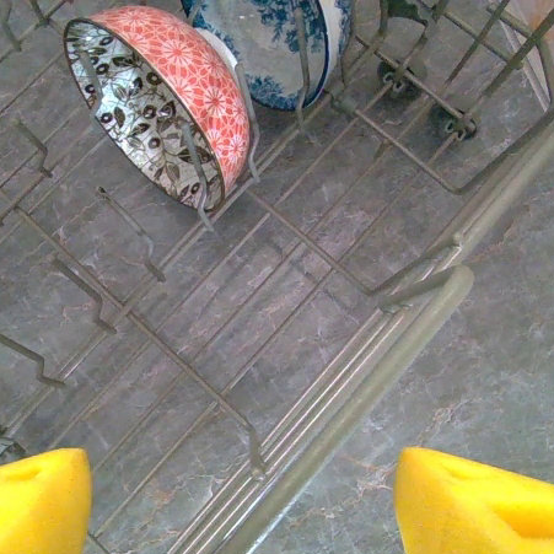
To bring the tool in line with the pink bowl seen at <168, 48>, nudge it left.
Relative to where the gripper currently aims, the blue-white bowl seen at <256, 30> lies 0in to the right and 4in up.
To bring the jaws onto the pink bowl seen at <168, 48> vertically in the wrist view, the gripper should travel 3in up.
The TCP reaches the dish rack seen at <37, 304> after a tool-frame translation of 6in to the left, 3in down and 9in forward.
